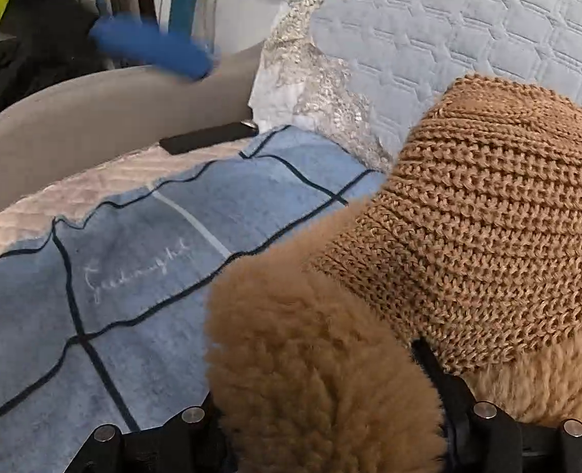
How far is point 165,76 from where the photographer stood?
447 millimetres

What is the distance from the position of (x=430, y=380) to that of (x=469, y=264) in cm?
3.9

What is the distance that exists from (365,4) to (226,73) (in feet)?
0.897

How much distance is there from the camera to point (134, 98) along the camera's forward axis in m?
0.425

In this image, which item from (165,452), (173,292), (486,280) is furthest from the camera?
(173,292)

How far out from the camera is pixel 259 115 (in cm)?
56.5

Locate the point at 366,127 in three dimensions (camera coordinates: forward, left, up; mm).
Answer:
(430, -104, 160)

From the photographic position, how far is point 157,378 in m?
0.191

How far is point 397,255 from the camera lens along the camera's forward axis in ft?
0.336

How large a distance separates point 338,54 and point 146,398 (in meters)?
0.483

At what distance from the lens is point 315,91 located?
0.470 meters

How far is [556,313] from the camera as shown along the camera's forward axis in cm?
7.3

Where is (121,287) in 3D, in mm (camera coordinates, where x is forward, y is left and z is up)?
(245, 149, -40)

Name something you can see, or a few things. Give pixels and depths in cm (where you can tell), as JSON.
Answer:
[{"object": "fleece jacket", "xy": [336, 420]}, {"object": "blue checked sheet", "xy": [131, 277], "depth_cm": 25.6}, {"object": "grey headboard", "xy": [80, 124]}, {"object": "quilted blue pillow", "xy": [490, 32], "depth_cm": 26.8}, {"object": "ribbed knit cuff", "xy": [525, 237], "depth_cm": 7.9}]

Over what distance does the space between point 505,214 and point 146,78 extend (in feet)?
1.723

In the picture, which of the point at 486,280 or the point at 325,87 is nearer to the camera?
the point at 486,280

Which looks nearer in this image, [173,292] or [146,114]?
[173,292]

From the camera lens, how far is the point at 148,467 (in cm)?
6.1
